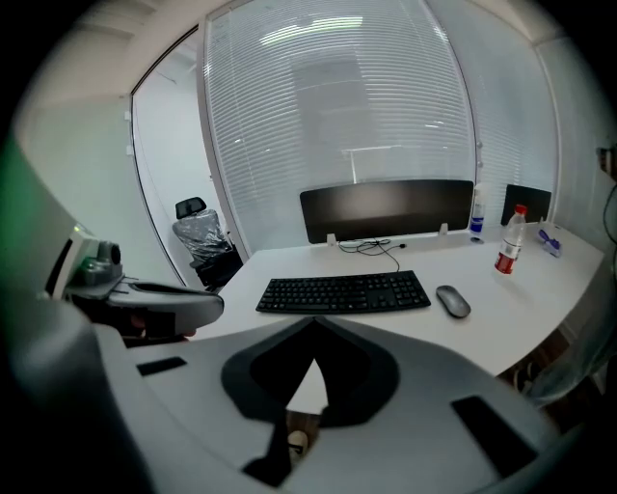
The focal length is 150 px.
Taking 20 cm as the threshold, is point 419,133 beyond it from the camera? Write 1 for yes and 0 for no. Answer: 1
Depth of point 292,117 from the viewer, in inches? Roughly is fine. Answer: 19
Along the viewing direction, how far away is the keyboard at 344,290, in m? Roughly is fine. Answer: 0.37
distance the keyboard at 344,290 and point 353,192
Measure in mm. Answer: 382
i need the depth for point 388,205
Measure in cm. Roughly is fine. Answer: 55
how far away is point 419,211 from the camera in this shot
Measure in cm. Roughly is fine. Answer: 53
